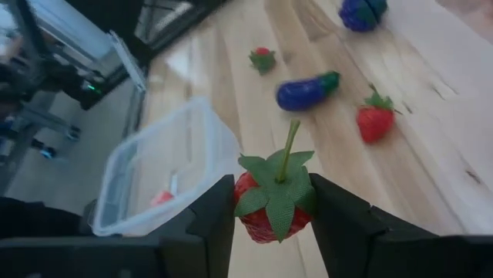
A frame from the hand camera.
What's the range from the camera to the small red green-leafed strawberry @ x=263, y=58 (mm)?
Around 349 mm.
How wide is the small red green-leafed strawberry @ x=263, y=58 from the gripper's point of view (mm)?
Maybe 35 mm.
